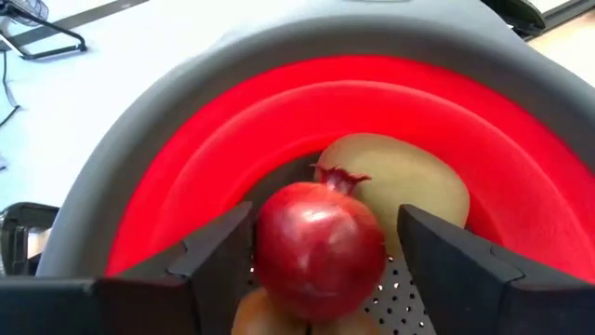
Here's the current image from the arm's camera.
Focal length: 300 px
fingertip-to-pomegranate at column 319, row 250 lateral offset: Left by 0.4 cm.
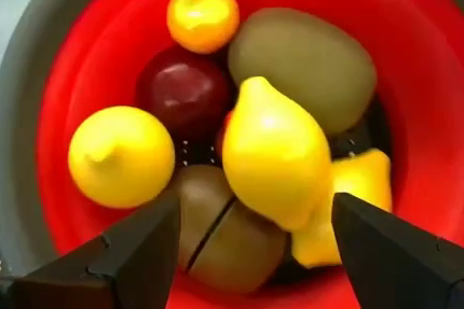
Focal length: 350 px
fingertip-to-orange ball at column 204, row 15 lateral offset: Left by 1.9 cm.
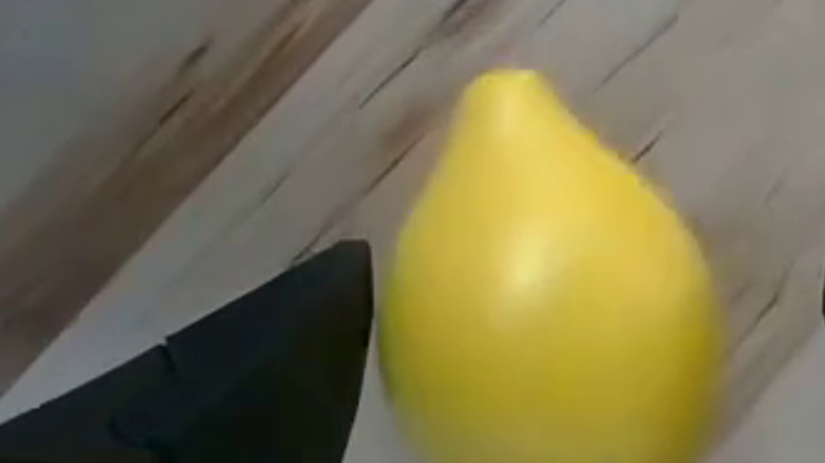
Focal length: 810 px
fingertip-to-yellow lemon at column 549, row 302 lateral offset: Left by 0.7 cm.
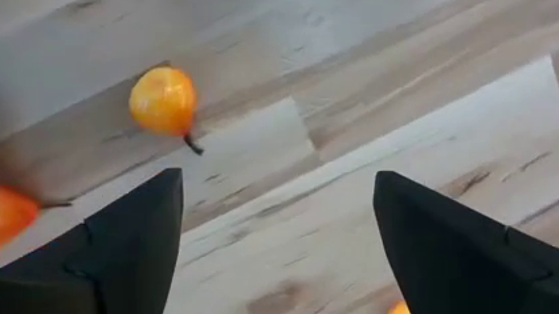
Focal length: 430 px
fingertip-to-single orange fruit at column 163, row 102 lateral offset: Left by 4.4 cm.
